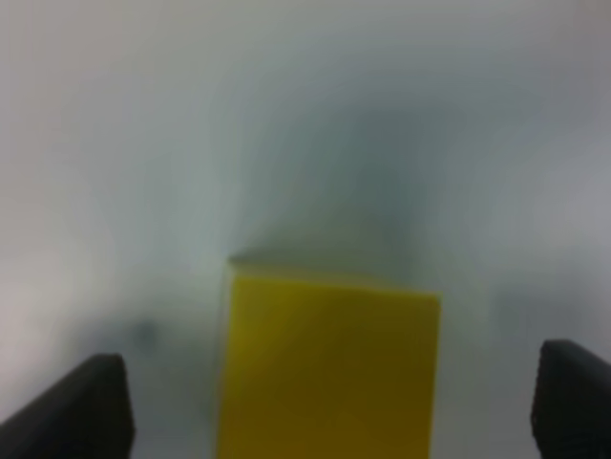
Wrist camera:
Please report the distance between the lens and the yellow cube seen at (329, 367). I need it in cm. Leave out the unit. 9.8
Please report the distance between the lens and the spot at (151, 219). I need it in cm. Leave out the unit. 13.2
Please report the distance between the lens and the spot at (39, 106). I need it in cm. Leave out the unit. 12.8
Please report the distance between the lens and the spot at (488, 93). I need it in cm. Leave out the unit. 14.6
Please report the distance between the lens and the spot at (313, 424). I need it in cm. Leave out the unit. 9.8
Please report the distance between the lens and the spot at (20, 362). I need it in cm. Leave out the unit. 12.7
